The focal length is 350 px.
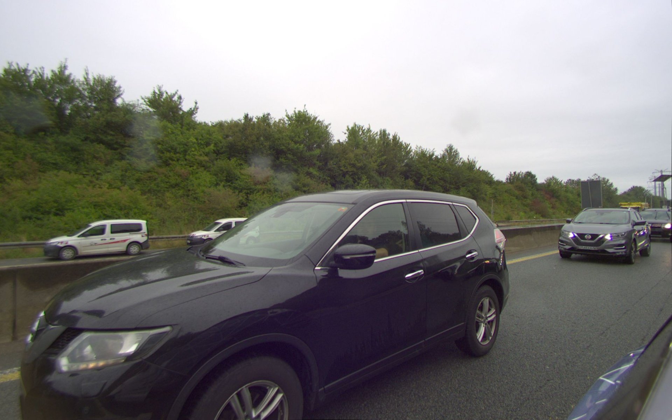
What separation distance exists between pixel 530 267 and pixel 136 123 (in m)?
34.2

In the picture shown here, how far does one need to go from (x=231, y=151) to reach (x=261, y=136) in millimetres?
8719

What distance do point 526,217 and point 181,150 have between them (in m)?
62.7

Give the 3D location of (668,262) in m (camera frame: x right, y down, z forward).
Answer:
(9.64, 1.55, 9.95)

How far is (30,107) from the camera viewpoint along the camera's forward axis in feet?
88.3

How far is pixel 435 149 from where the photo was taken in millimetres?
57355

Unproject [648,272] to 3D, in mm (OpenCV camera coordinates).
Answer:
(7437, 1512, 8149)

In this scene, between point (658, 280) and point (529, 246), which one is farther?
point (529, 246)

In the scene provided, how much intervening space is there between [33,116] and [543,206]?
84537 millimetres

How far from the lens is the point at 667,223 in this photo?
1639cm

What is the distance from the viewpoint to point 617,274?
26.1 ft

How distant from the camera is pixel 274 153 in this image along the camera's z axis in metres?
36.6

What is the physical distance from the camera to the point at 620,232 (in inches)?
389

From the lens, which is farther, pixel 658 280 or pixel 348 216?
pixel 658 280

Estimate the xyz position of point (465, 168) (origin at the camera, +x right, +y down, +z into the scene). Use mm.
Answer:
(24200, -6493, 62835)

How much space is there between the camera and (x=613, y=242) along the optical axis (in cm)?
961

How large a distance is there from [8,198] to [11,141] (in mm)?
5129

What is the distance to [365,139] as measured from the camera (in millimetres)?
50265

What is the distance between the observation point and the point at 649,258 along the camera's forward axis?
34.6 feet

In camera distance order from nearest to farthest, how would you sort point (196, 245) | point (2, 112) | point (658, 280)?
1. point (196, 245)
2. point (658, 280)
3. point (2, 112)

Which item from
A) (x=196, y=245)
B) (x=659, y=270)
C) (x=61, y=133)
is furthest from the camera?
(x=61, y=133)

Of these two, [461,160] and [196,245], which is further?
[461,160]

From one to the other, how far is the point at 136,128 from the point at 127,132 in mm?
1600
